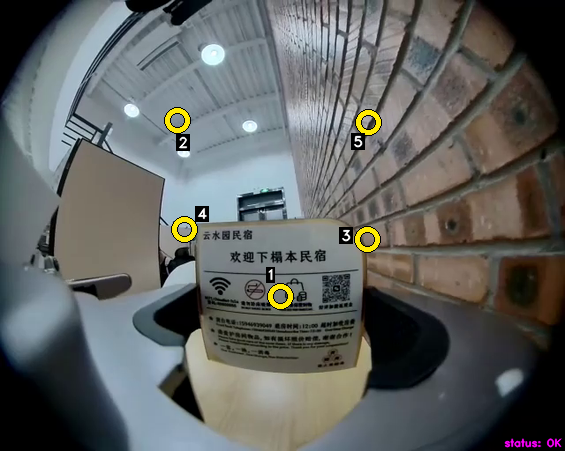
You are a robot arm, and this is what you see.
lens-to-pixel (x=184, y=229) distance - 3.5 m
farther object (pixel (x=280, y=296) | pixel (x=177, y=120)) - pixel (x=177, y=120)
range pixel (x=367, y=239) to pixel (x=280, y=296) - 0.3 m
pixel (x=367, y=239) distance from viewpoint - 0.3 m
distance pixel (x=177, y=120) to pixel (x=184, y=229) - 4.3 m
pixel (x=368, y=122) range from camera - 0.2 m
